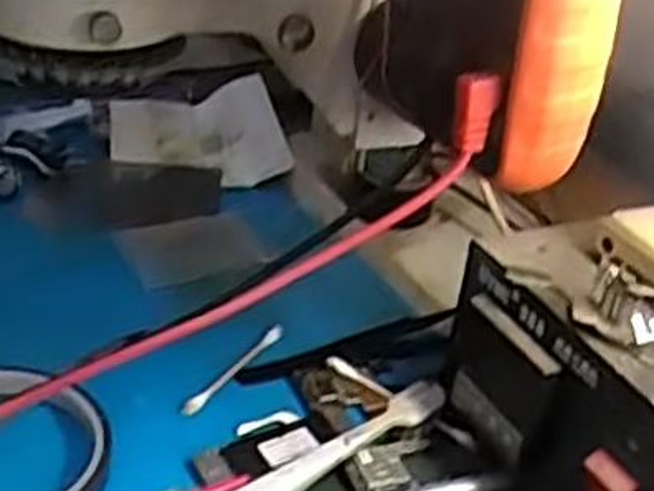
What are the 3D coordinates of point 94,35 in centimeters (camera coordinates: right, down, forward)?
(-8.4, -7.6, 36.6)

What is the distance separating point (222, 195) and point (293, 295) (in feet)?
0.36

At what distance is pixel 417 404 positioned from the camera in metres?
0.40

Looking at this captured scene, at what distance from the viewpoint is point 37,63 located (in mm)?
387

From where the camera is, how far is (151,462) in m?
0.38

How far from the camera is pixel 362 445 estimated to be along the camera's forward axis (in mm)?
390

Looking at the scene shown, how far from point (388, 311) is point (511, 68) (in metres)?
0.20

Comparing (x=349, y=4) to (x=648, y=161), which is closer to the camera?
(x=349, y=4)

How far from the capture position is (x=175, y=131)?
0.58m

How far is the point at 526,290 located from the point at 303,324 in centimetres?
13.2

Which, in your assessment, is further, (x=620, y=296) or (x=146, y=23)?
(x=146, y=23)

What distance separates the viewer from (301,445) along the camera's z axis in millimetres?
384

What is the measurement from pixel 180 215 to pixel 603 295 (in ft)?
0.84

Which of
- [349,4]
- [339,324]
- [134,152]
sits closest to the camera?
[349,4]

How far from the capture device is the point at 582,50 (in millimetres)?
291

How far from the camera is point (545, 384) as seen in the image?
0.35 metres

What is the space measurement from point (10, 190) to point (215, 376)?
6.76 inches

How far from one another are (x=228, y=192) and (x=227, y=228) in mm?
40

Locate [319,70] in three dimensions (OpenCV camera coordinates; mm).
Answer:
(-3, -77, 442)

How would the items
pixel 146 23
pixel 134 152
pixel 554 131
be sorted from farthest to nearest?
pixel 134 152 > pixel 146 23 > pixel 554 131

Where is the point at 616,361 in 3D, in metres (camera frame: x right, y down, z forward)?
(0.093, 0.037, 0.326)

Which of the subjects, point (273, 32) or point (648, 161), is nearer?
point (273, 32)

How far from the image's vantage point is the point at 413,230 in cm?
50.9
